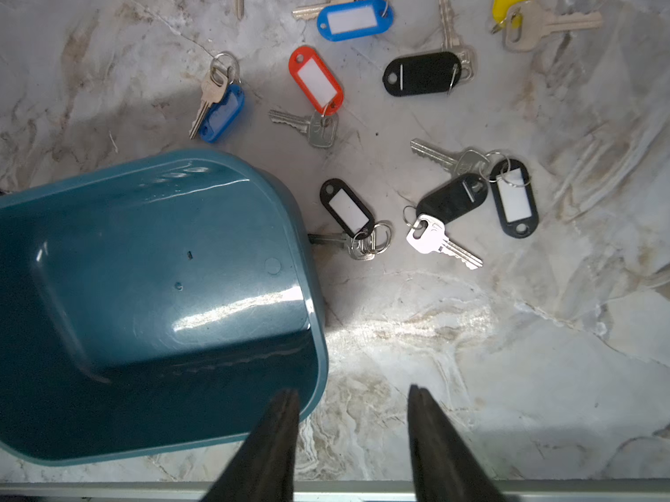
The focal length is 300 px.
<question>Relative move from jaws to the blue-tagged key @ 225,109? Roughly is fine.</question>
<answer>left: 10 cm, then up: 7 cm, then forward: 17 cm</answer>
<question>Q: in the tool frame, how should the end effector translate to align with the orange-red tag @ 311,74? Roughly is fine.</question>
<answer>left: 3 cm, then up: 9 cm</answer>
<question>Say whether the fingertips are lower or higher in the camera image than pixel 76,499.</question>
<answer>higher</answer>
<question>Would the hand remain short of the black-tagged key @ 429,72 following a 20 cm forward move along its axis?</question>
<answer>no</answer>
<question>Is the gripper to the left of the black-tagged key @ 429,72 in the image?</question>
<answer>yes</answer>
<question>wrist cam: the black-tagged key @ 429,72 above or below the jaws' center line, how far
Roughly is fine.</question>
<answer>up: 9 cm</answer>
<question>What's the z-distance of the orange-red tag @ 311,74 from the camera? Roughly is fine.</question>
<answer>20 cm</answer>
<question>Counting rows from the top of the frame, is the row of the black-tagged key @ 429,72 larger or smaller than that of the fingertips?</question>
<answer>smaller</answer>
